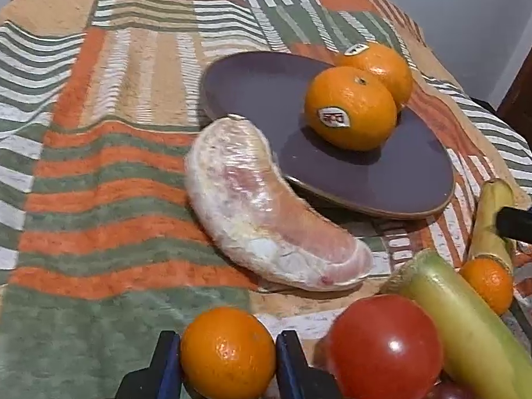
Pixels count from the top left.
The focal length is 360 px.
how long is the thing, the peeled pomelo segment at (260, 224)
I need it in centimeters. Digits only. -> 9.5
Teleop here, how wide is the peeled pomelo segment at (260, 224) so I can set the jaws? I need it in centimeters. Digits only. -> 4.4
Please compute the straight-line distance between the tomato at (382, 349) and the small orange at (350, 108). I need it in centimeters. Digits only. -> 14.8
